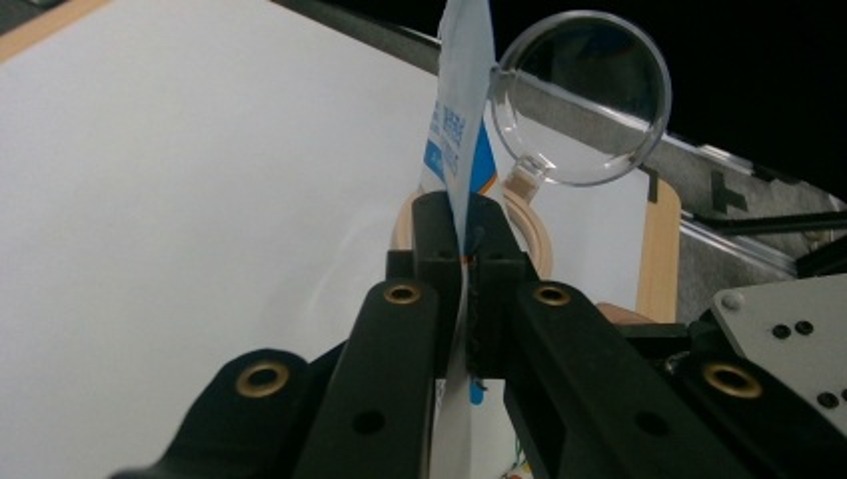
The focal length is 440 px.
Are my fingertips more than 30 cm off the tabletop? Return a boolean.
false
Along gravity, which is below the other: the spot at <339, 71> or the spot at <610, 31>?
spot at <339, 71>
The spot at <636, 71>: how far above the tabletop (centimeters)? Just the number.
16.8
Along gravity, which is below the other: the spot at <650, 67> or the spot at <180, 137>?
spot at <180, 137>
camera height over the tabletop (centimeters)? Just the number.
26.4
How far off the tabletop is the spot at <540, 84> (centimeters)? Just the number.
14.1
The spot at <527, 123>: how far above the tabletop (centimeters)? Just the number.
12.3
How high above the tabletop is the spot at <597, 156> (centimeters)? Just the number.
12.9
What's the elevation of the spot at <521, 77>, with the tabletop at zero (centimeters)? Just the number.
14.2
